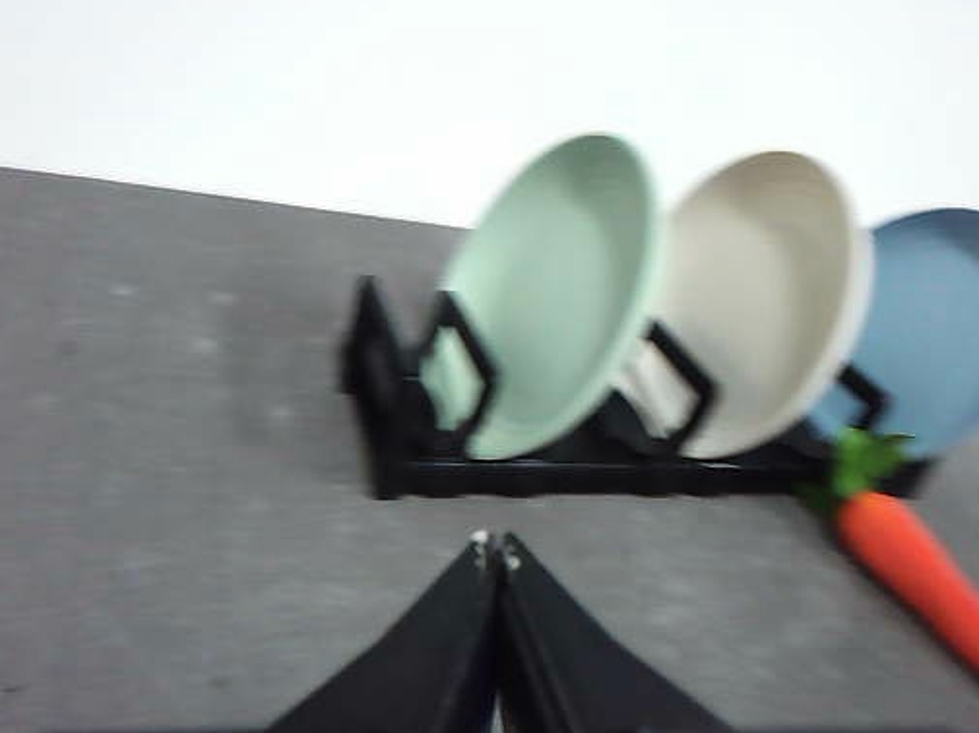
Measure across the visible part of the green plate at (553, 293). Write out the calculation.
Physical size ≈ 19.9 cm
Edge pixels: (465, 453), (625, 142)
Apparent size = √((625 - 465)² + (453 - 142)²) = 350 px
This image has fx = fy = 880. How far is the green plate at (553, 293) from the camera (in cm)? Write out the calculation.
Distance from the camera = focal length · physical size / apparent size = 880 · 19.9 / 350 = 50.0 cm
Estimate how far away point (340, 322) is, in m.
0.640
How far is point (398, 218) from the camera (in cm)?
86.2
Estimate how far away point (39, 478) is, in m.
0.429
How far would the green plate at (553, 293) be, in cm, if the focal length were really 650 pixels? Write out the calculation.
Distance from the camera = focal length · physical size / apparent size = 650 · 19.9 / 350 = 37.0 cm
